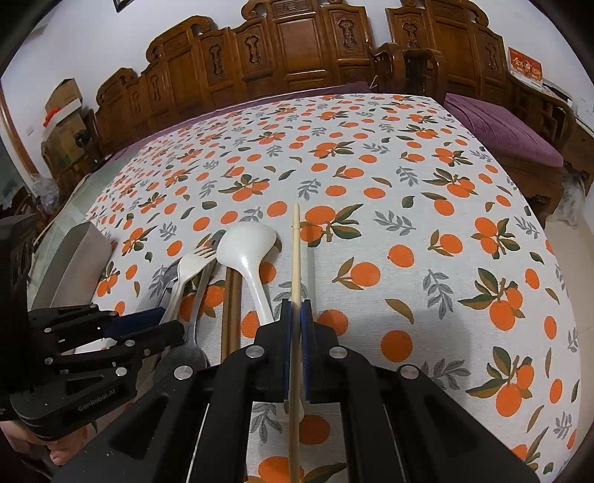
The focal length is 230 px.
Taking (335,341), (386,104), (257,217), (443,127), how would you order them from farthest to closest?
(386,104) → (443,127) → (257,217) → (335,341)

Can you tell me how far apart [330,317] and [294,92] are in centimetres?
111.6

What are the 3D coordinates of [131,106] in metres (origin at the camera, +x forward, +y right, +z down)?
(1.075, -1.184, -1.037)

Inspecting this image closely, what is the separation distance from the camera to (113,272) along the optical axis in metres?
0.227

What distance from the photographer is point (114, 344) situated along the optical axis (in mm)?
99

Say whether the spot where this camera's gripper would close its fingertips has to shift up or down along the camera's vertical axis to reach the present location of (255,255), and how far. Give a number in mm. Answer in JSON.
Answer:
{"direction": "up", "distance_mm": 33}

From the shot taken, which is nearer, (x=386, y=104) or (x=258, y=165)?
(x=258, y=165)

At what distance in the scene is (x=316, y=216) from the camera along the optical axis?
8.20 inches

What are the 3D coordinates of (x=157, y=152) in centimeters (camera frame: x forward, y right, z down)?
(47.2, -35.5, -25.3)

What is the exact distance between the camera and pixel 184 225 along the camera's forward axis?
0.798 ft

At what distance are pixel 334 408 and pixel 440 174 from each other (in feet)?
0.832

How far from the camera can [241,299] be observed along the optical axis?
16.9 cm

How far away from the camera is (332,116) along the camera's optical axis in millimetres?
359

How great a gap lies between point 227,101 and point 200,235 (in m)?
1.171

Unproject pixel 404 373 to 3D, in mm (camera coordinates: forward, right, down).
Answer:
(63, 37, 42)

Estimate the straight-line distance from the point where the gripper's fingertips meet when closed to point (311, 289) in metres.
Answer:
0.037

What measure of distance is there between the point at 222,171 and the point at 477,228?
32.1cm

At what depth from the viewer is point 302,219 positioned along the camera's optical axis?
20.9 cm

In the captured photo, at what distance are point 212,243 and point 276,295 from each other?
91 mm

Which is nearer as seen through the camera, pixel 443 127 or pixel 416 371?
pixel 416 371

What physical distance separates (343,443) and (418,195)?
0.719 ft

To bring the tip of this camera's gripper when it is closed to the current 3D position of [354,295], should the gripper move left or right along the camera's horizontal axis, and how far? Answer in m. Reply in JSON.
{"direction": "right", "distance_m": 0.040}

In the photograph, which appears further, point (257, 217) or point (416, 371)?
point (257, 217)

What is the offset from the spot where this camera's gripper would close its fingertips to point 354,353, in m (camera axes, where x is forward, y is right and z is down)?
(-0.053, 0.021, 0.001)

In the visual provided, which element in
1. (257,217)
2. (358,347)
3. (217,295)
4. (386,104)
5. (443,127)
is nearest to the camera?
(358,347)

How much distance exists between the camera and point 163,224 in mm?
257

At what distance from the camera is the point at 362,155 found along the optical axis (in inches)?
10.20
